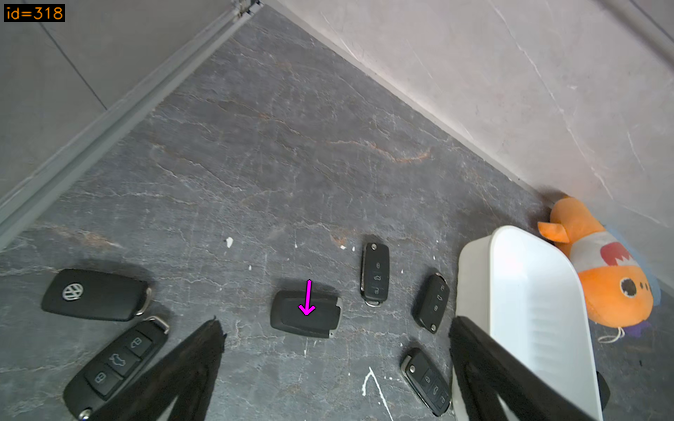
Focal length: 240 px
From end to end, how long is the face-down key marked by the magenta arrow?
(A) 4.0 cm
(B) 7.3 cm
B
